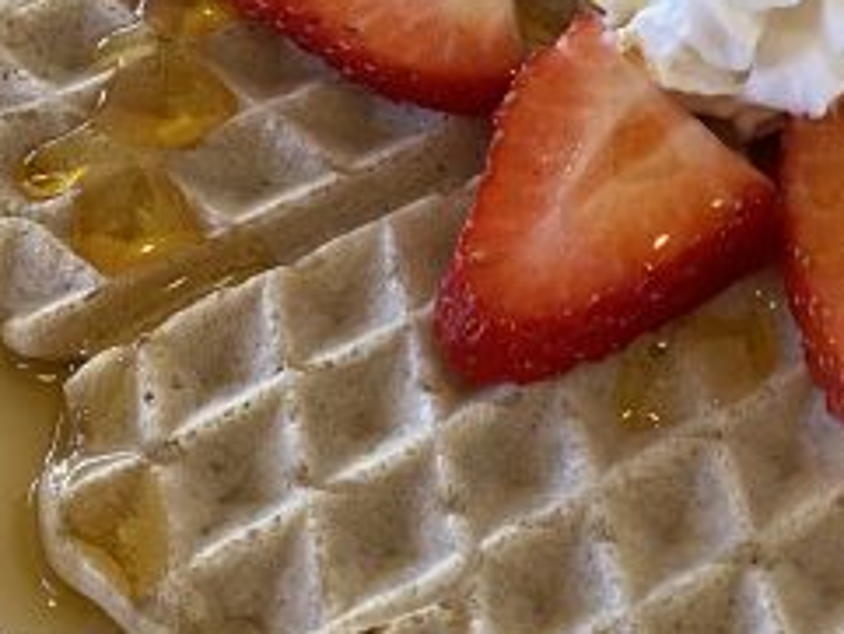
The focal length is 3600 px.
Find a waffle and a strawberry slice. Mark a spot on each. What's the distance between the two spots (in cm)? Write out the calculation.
Waffle: pixel (716, 443), depth ≈ 37.3 cm
Strawberry slice: pixel (593, 215), depth ≈ 37.4 cm
Gap in the image plane ≈ 2.7 cm
Depth gap = 37.4 - 37.3 = 0.1 cm
Total distance = sqrt(gap in the image plane^2 + depth gap^2) = sqrt(2.7^2 + 0.1^2) = 2.7 cm
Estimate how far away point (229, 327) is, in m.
0.39
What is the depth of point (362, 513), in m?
0.37
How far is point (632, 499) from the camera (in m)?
0.37
